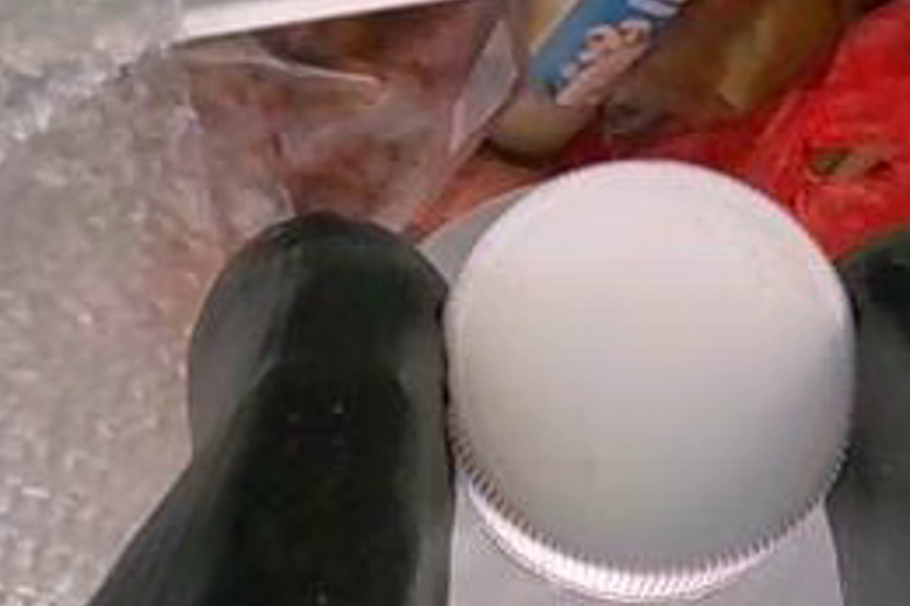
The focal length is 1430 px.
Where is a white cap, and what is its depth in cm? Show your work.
Location: (649, 324)
Edges: (651, 162), (651, 600)
Span in pixels = 600 - 162 = 438 px
True span ≈ 2.9 cm
Depth = focal length * true span / span in pixels = 1430 * 2.9 / 438 = 9.5 cm
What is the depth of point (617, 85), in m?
0.545
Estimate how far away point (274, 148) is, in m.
0.407
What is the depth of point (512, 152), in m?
0.528
